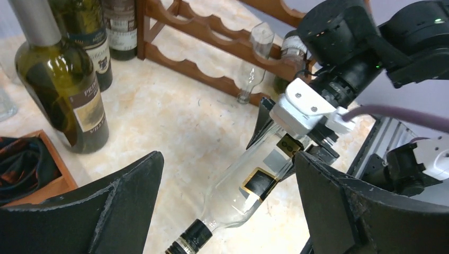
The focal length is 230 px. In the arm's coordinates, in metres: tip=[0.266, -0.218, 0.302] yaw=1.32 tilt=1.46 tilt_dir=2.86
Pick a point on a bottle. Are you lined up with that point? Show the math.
Bottle: at (56, 75)
Going straight down, the gripper lands at: (183, 231)
Error right in the image ≈ -0.168 m
Error up in the image ≈ 0.114 m
Image right, in the arm's axes = (cos(yaw), sin(yaw)) = (cos(1.32), sin(1.32)) = (0.248, 0.969)
Image up, in the arm's axes = (-sin(yaw), cos(yaw)) = (-0.969, 0.248)
Move = error right × image right + error up × image up = -0.168 × (0.248, 0.969) + 0.114 × (-0.969, 0.248) = (-0.152, -0.135) m
New position = tip + move = (0.266, -0.218) + (-0.152, -0.135) = (0.114, -0.353) m
Length of the move = √((-0.152)² + (-0.135)²) = 0.203 m
Lined up (within 0.02 m)? 0.203 ≥ 0.02, so no
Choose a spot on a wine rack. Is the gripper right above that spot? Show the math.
Wine rack: at (198, 26)
Going straight down, the gripper lands at: (183, 231)
Error right in the image ≈ -0.023 m (measured parallel to the ground, though from here the point appears right of the landing spot)
Error up in the image ≈ 0.333 m
Image right, in the arm's axes = (cos(yaw), sin(yaw)) = (cos(1.32), sin(1.32)) = (0.248, 0.969)
Image up, in the arm's axes = (-sin(yaw), cos(yaw)) = (-0.969, 0.248)
Move = error right × image right + error up × image up = -0.023 × (0.248, 0.969) + 0.333 × (-0.969, 0.248) = (-0.328, 0.060) m
New position = tip + move = (0.266, -0.218) + (-0.328, 0.060) = (-0.062, -0.158) m
Length of the move = √((-0.328)² + 0.060²) = 0.333 m
Lined up (within 0.02 m)? 0.333 ≥ 0.02, so no
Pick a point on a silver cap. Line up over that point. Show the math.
Silver cap: at (41, 28)
Going straight down, the gripper lands at: (183, 231)
Error right in the image ≈ -0.171 m
Error up in the image ≈ 0.127 m
Image right, in the arm's axes = (cos(yaw), sin(yaw)) = (cos(1.32), sin(1.32)) = (0.248, 0.969)
Image up, in the arm's axes = (-sin(yaw), cos(yaw)) = (-0.969, 0.248)
Move = error right × image right + error up × image up = -0.171 × (0.248, 0.969) + 0.127 × (-0.969, 0.248) = (-0.165, -0.134) m
New position = tip + move = (0.266, -0.218) + (-0.165, -0.134) = (0.101, -0.352) m
Length of the move = √((-0.165)² + (-0.134)²) = 0.213 m
Lined up before moving (within 0.02 m)? 0.213 ≥ 0.02, so no
